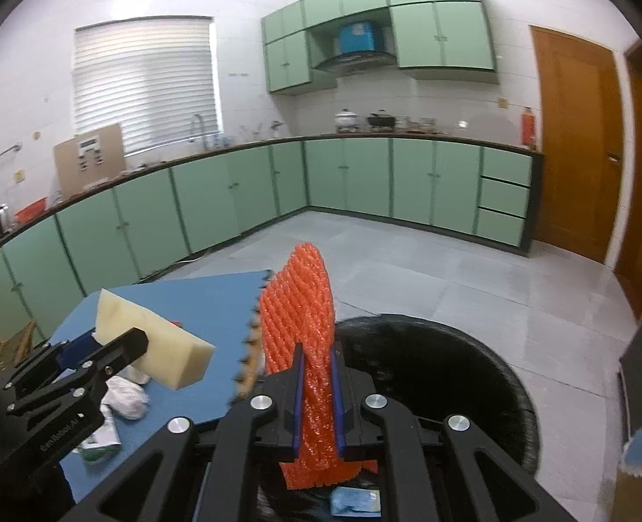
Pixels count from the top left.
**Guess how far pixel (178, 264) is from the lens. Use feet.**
It's about 6.1 ft away.

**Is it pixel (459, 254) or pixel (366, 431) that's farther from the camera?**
Pixel (459, 254) is deeper.

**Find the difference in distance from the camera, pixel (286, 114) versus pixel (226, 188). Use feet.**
Looks like 3.0 ft.

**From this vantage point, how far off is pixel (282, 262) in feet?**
It's about 5.9 ft away.

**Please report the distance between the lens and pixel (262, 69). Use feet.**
Roughly 8.1 ft.

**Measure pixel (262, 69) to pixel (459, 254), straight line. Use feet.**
My estimate is 9.1 ft.

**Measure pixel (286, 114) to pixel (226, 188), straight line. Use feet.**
They're about 5.1 ft apart.

